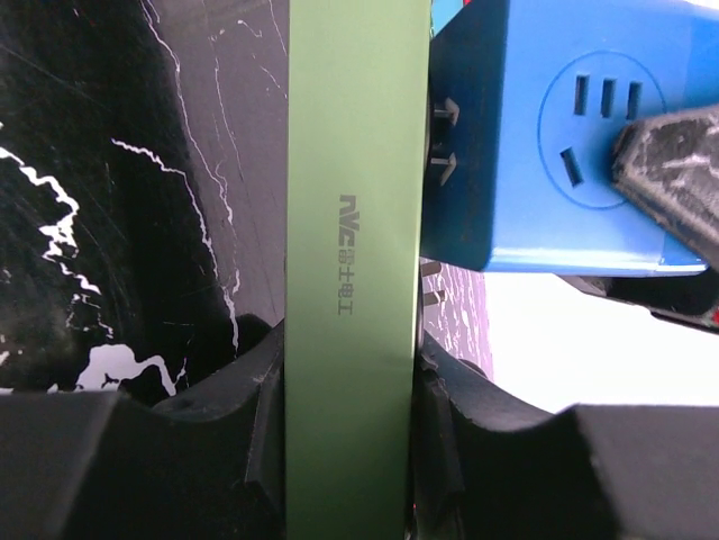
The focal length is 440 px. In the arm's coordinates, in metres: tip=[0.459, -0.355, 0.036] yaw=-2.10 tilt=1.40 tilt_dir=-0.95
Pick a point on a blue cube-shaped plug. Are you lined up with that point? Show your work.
Blue cube-shaped plug: pixel (545, 79)
Going straight down, the gripper lands at: (292, 333)
Offset right in the picture ≈ -0.054 m (measured parallel to the ground, though from here the point appears right of the landing spot)
Offset up in the picture ≈ 0.040 m
Picture right, in the arm's axes = (cos(yaw), sin(yaw)) = (cos(-2.10), sin(-2.10)) = (-0.505, -0.863)
Picture up, in the arm's axes = (-sin(yaw), cos(yaw)) = (0.863, -0.505)
Move = offset right * picture right + offset up * picture up = -0.054 * (-0.505, -0.863) + 0.040 * (0.863, -0.505) = (0.062, 0.026) m
Goal = tip + move = (0.459, -0.355) + (0.062, 0.026) = (0.521, -0.329) m
Length of the move = sqrt(0.062^2 + 0.026^2) = 0.067 m
Lined up (within 0.02 m)? 0.067 >= 0.02, so no
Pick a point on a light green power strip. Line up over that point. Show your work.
Light green power strip: pixel (357, 53)
Going straight down, the gripper lands at: (292, 333)
Offset right in the picture ≈ -0.071 m (measured parallel to the ground, though from here the point appears right of the landing spot)
Offset up in the picture ≈ 0.044 m
Picture right, in the arm's axes = (cos(yaw), sin(yaw)) = (cos(-2.10), sin(-2.10)) = (-0.505, -0.863)
Picture up, in the arm's axes = (-sin(yaw), cos(yaw)) = (0.863, -0.505)
Move = offset right * picture right + offset up * picture up = -0.071 * (-0.505, -0.863) + 0.044 * (0.863, -0.505) = (0.074, 0.039) m
Goal = tip + move = (0.459, -0.355) + (0.074, 0.039) = (0.533, -0.316) m
Length of the move = sqrt(0.074^2 + 0.039^2) = 0.084 m
Lined up before moving (within 0.02 m)? 0.084 >= 0.02, so no
